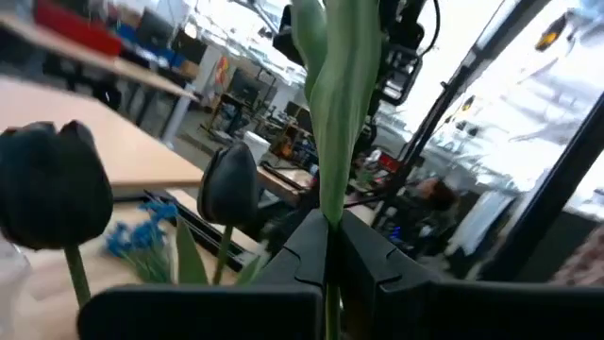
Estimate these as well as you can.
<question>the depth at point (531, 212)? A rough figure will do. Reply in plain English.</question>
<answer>51 centimeters, roughly.</answer>
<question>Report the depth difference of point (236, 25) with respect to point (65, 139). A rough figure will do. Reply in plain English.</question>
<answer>About 515 centimeters further away.</answer>
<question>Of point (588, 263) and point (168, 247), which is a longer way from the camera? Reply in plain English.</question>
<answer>Point (588, 263) is deeper.</answer>
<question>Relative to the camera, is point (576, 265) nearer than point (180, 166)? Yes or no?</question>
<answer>No</answer>
